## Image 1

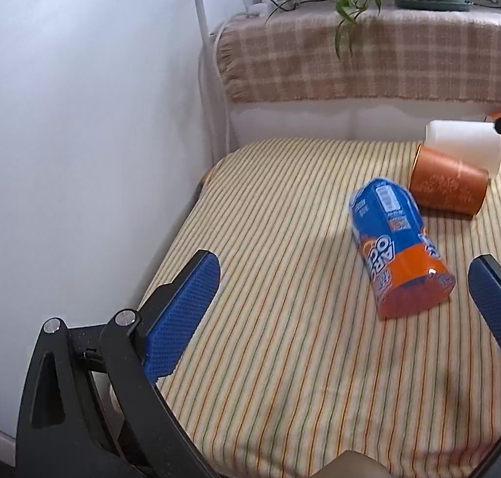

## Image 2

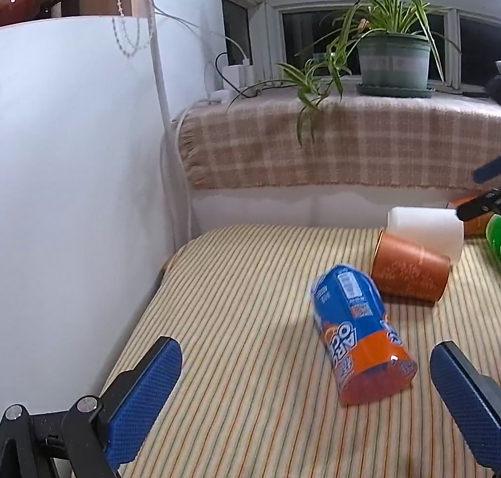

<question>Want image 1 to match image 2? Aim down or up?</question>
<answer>up</answer>
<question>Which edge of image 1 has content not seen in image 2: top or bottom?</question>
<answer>bottom</answer>
